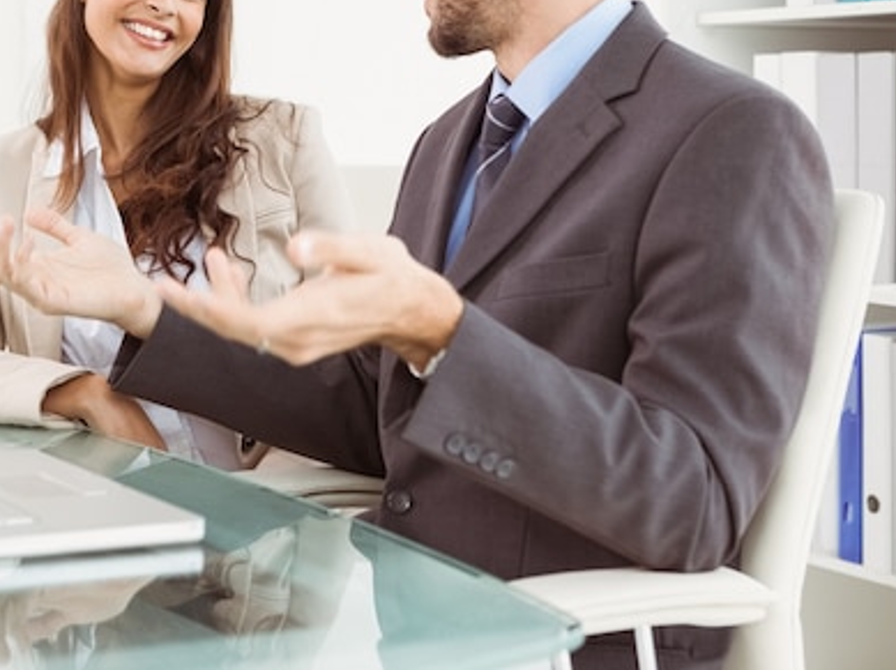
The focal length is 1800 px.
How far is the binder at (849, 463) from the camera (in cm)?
302.7
